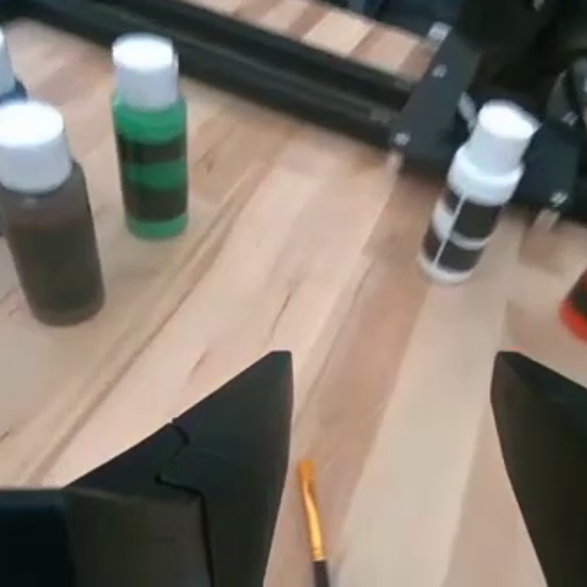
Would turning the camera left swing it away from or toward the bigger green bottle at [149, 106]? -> Toward.
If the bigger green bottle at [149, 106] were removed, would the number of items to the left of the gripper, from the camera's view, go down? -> Yes.
